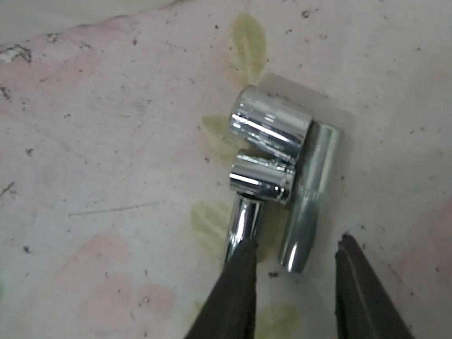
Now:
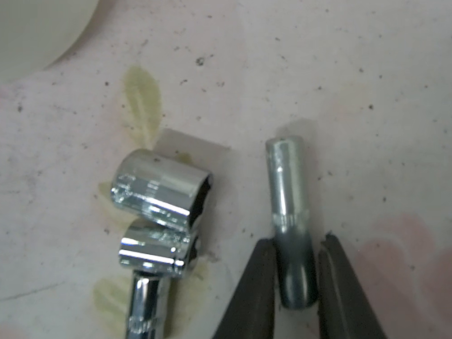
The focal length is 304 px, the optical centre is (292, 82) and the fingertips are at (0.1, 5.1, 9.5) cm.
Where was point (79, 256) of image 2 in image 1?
[179, 180]
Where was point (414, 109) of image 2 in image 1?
out of view
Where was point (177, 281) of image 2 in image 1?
[270, 212]
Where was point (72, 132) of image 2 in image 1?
[181, 67]
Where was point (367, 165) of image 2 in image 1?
out of view
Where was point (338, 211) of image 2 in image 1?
[427, 164]
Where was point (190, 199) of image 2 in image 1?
[303, 133]
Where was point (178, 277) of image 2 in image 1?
[277, 206]
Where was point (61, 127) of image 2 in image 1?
[172, 62]
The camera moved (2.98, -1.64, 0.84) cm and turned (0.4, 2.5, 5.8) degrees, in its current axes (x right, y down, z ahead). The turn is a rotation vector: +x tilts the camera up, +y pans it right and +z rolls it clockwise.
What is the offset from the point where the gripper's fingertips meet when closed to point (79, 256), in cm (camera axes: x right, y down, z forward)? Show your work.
Same point in image 1: (179, 180)
Lens distortion: small
With the camera's turn undone = (179, 180) rotated by (-0.4, -2.5, -5.8) degrees = (174, 196)
Disparity in x = 174 - 79 = 95 px
Pixels from centre = 174 - 292 = -118 px
Depth = (focal length * move right - pixels from centre * move ahead) / disparity = (304 * 2.98 - (-118) * 0.84) / 95 = (905.92 - (-99.12)) / 95 = 1005.04 / 95 = 10.6 cm
Right of the camera ≈ -7.5 cm
Down from the camera ≈ 5.7 cm
From the fingertips = (right, down, depth) - fingertips = (-7.5, 5.7, 10.6) - (0.1, 5.1, 9.5) = (-7.6, 0.6, 1.1) cm
Would closing now pinch that exact spot? no
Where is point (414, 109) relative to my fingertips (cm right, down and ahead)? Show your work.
Same point in image 1: out of view, so can't triangulate
Depth by eye ≈ 9.9 cm
Right of the camera = (x - centre x) * depth / focal length = (414 - 292) * 9.9 / 304 = 4.0 cm
Down from the camera = (y - centre y) * depth / focal length = (109 - 82) * 9.9 / 304 = 0.9 cm
From the fingertips = (right, down, depth) - fingertips = (4.0, 0.9, 9.9) - (0.1, 5.1, 9.5) = (3.9, -4.2, 0.4) cm
Would closing now pinch that exact spot? no
